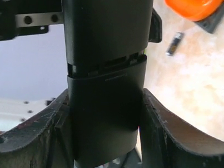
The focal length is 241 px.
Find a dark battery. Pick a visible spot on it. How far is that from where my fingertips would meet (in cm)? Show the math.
Where the fingertips would meet: at (107, 93), depth ≈ 14.9 cm
Dark battery: at (175, 43), depth ≈ 40.3 cm
Forward = object depth - fingertip depth = 40.3 - 14.9 = 25.4 cm
Right of the fingertips ≈ 10.6 cm
Down from the fingertips ≈ -4.8 cm
Straight-line distance = √(forward² + right² + down²) = √(25.4² + 10.6² + (-4.8)²) = 27.9 cm
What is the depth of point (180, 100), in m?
0.36
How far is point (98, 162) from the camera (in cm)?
12.4
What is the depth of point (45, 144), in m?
0.07
